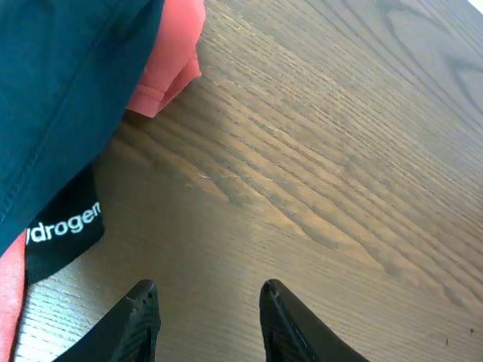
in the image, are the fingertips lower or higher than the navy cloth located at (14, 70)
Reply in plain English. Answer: In the image, the fingertips appear lower than the navy cloth located at (14, 70).
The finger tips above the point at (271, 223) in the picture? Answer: No.
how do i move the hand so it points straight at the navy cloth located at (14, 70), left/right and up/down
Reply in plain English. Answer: It needs 0.091 m to the left and 0.052 m up.
